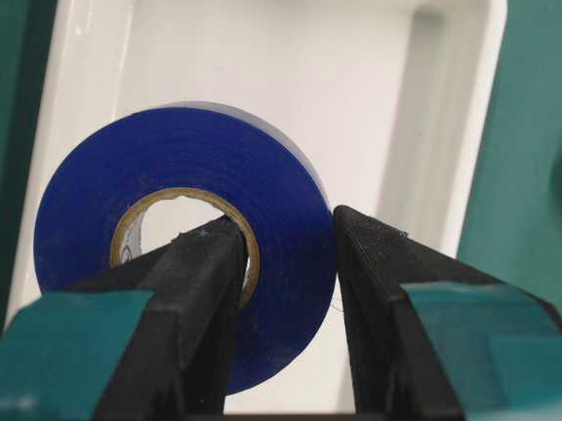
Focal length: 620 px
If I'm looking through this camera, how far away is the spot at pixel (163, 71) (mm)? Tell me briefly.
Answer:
About 366 mm.
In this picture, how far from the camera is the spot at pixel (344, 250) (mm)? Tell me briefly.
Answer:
142 mm.
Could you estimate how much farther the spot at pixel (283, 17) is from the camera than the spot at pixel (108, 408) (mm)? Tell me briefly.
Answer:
By about 287 mm.
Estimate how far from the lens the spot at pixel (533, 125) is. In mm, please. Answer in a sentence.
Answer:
I'd estimate 354 mm.
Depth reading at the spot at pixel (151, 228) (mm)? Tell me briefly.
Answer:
Close to 369 mm.
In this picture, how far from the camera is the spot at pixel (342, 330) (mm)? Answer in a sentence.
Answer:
It's about 367 mm away.
